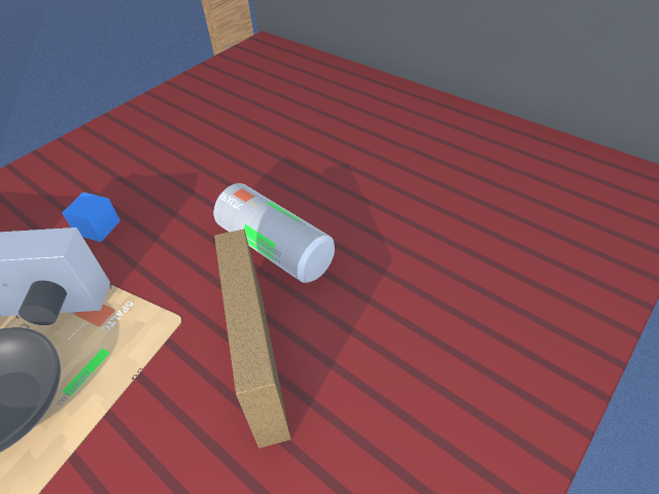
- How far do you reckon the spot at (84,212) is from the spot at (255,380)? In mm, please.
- 329 mm
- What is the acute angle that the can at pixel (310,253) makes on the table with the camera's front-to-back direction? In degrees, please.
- 45 deg
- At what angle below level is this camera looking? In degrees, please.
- 47 deg
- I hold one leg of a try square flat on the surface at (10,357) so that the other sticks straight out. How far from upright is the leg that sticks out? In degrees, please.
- 36 deg
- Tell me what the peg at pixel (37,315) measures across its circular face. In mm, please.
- 31 mm
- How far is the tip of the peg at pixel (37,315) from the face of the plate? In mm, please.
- 28 mm
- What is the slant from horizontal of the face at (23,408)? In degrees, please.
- 0 deg
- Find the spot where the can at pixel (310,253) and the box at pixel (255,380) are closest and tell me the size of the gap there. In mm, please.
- 27 mm
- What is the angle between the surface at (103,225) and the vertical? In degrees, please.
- 0 deg
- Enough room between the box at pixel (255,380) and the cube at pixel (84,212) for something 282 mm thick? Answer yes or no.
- no
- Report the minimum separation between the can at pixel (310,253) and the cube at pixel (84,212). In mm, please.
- 125 mm
